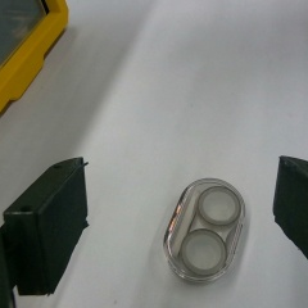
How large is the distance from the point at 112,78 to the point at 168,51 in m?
0.065

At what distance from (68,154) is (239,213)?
0.453ft

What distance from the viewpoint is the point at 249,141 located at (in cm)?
21.3

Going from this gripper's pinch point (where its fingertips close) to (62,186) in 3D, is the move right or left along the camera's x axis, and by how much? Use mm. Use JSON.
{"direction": "left", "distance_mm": 38}

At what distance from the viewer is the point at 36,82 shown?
0.279 metres

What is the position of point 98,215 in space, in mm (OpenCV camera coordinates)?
(-38, 42, 193)

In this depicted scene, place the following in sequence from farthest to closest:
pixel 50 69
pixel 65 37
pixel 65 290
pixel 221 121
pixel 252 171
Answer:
pixel 65 37
pixel 50 69
pixel 221 121
pixel 252 171
pixel 65 290

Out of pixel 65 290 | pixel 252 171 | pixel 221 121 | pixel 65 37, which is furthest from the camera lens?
pixel 65 37

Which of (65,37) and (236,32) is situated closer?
(236,32)

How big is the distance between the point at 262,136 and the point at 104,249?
0.468 ft

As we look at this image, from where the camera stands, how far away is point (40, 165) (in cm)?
22.2

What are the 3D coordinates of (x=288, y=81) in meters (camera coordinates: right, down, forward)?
(0.119, -0.064, 0.244)

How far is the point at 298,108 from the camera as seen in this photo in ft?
0.742

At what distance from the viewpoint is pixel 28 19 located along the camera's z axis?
28.0 cm

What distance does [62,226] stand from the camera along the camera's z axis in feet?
0.251

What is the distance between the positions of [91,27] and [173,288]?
0.289 meters

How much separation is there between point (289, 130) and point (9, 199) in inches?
8.65

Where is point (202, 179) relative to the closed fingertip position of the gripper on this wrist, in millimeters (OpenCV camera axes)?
(20, 10, 72)

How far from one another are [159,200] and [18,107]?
167 mm

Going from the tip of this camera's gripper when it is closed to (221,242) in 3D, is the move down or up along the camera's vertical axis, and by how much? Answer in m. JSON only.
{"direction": "down", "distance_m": 0.044}

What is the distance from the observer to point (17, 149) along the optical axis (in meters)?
0.234

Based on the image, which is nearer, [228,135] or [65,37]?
[228,135]

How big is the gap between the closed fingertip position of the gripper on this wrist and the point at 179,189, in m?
0.086

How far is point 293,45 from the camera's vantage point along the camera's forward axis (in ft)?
0.886

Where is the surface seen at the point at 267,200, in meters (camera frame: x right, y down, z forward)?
(0.076, 0.031, 0.185)

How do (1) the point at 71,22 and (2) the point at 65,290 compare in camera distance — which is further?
(1) the point at 71,22

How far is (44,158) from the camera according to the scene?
0.741ft
